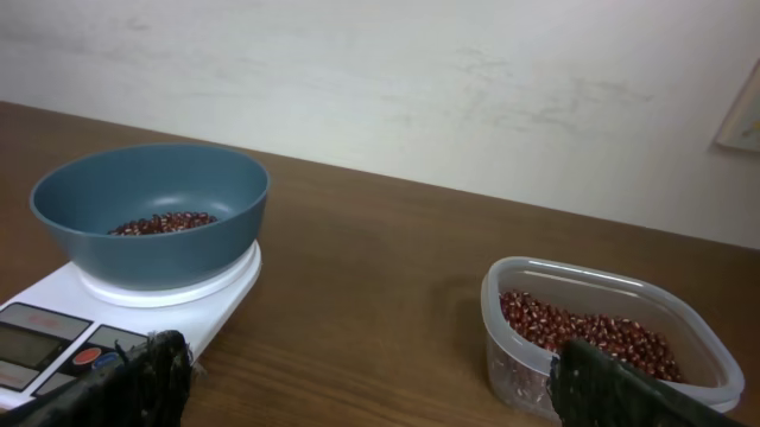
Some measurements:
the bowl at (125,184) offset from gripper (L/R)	left by 24.0 centimetres
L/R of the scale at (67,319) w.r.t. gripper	left
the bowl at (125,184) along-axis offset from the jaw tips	26.7 centimetres
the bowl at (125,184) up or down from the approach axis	down
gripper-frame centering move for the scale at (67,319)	left by 23.0 centimetres, then down by 11.8 centimetres
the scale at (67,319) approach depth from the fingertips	15.0 centimetres
